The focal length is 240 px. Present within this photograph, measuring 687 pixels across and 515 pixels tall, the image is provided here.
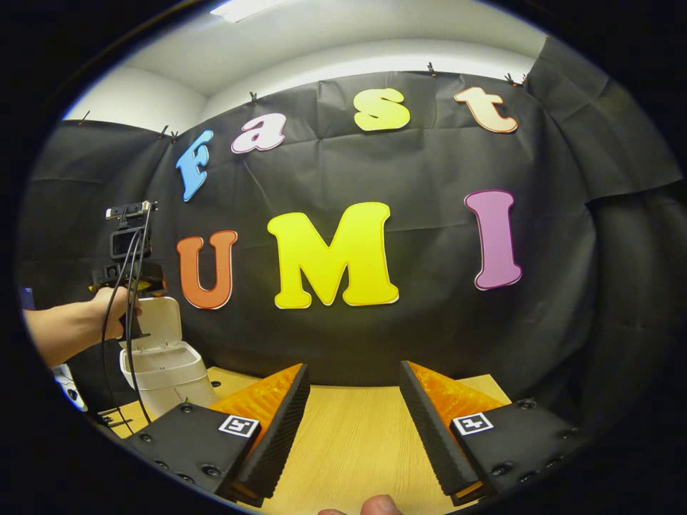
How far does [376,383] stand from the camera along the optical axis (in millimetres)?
652

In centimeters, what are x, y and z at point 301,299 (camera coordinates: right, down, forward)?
(-12.4, 13.8, 65.7)

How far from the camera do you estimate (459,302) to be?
56.8 cm

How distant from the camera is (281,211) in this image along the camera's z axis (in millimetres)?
690

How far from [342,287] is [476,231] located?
1.368 feet

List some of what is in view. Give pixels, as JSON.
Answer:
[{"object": "wooden worktop", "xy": [354, 443]}]

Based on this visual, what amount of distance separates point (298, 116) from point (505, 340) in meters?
1.16

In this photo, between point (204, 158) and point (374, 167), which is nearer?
point (374, 167)

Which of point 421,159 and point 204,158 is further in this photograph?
point 204,158

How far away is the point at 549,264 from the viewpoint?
50.2 cm

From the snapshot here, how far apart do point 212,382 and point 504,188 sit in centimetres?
128.1

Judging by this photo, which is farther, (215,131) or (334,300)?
(215,131)

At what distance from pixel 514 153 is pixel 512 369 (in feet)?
2.75

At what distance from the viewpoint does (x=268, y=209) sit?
702mm

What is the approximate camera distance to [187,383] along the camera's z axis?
328 millimetres

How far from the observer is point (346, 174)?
655mm

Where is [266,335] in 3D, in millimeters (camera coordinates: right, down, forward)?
(-256, 286, 688)

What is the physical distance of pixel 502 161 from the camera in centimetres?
54.7
